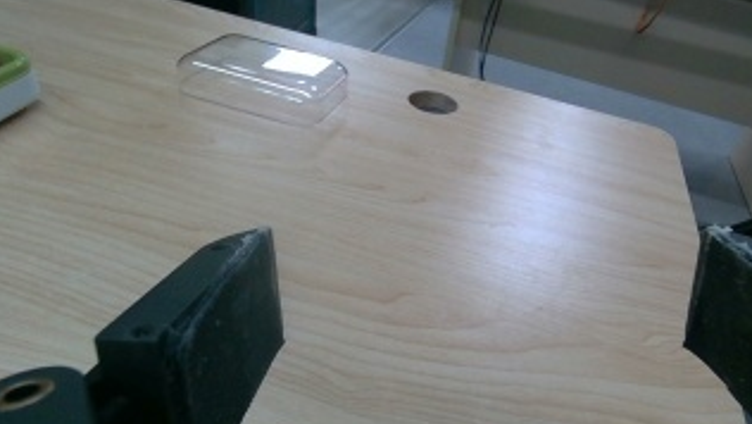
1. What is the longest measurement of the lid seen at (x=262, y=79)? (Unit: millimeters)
Roughly 133 mm.
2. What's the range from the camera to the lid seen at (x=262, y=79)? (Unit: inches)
I'd say 16.9 in.
